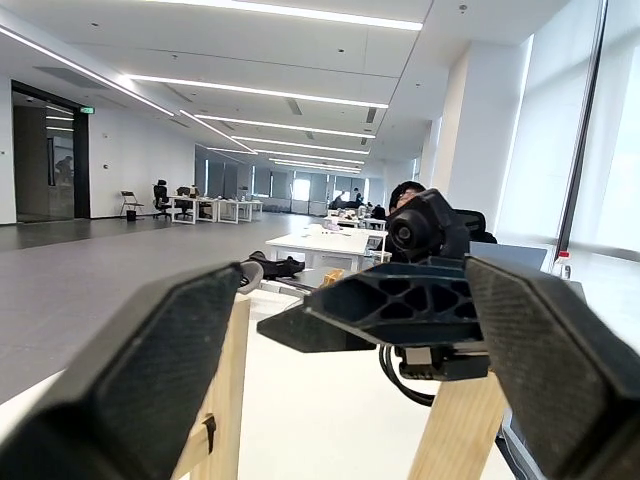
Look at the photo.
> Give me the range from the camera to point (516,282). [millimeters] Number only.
74
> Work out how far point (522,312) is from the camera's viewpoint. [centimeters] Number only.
7.3
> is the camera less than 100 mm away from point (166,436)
Yes.
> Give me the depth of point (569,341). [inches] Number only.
2.6
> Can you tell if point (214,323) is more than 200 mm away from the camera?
No.
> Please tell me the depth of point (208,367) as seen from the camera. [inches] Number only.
3.0
